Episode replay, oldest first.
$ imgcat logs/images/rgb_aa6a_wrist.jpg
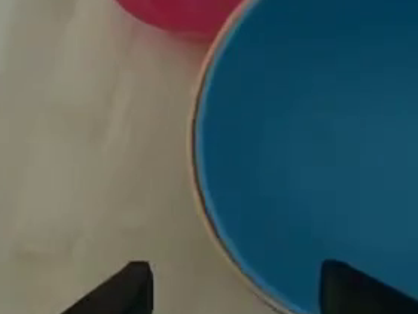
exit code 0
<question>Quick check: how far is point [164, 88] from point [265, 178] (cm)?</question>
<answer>Around 12.4 cm</answer>
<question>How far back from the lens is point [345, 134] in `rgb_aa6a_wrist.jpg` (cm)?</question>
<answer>Around 20.1 cm</answer>
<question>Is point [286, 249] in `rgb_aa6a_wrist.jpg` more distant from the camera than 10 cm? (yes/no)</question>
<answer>Yes</answer>
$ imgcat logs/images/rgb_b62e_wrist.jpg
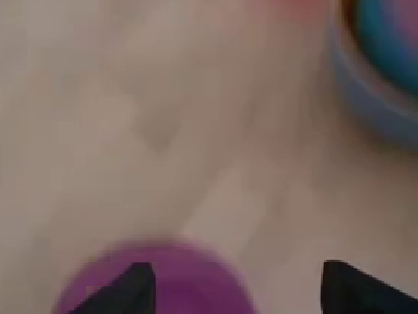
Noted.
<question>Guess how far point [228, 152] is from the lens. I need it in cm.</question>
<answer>Around 36.2 cm</answer>
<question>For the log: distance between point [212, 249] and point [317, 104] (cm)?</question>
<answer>Around 14.2 cm</answer>
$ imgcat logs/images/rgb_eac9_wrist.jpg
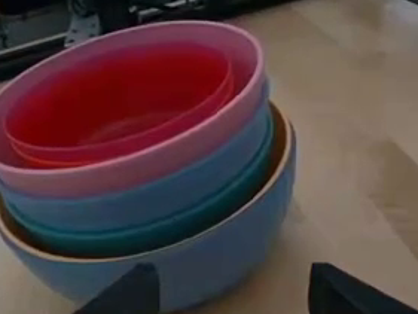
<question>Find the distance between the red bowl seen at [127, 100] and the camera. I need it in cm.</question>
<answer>Around 31.0 cm</answer>
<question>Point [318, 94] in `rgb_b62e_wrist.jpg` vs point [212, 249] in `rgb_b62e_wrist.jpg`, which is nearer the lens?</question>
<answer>Point [212, 249] in `rgb_b62e_wrist.jpg`</answer>
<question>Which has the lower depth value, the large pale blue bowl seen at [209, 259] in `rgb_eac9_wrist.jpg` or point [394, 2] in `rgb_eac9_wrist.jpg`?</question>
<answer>The large pale blue bowl seen at [209, 259] in `rgb_eac9_wrist.jpg`</answer>
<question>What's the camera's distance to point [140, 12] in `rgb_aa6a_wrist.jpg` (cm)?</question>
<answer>Around 28.9 cm</answer>
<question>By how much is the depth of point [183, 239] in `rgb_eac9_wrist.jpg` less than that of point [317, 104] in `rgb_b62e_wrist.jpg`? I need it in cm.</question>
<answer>17.9 cm</answer>
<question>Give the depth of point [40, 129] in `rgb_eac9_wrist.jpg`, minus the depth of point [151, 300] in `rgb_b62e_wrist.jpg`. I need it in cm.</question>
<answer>18.5 cm</answer>
